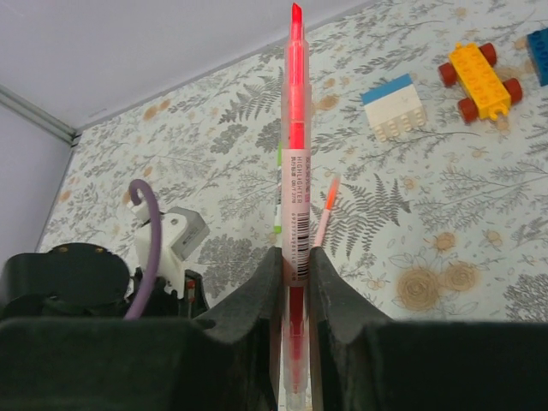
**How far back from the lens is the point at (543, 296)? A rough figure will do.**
30 centimeters.

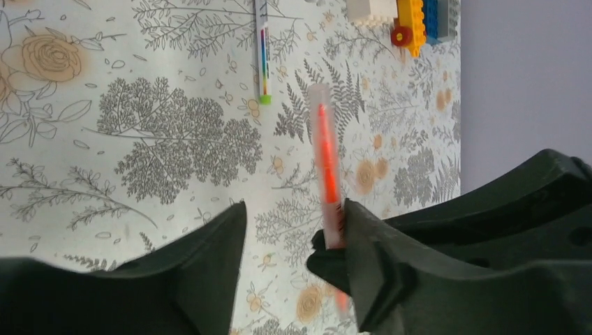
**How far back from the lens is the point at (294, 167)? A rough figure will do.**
31 centimeters.

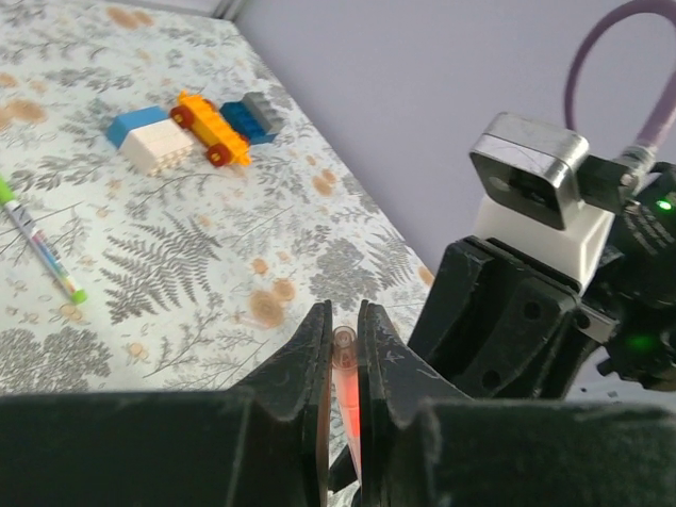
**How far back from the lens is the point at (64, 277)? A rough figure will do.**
37 centimeters.

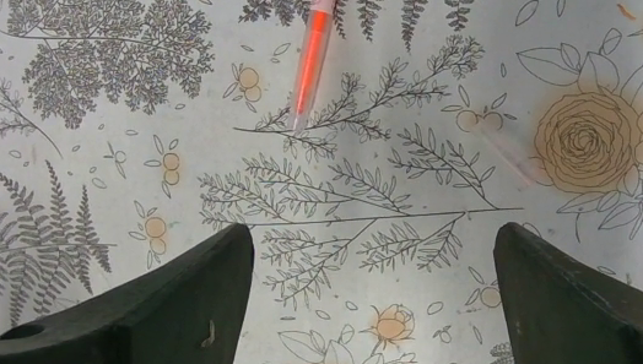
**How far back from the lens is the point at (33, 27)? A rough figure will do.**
30 centimeters.

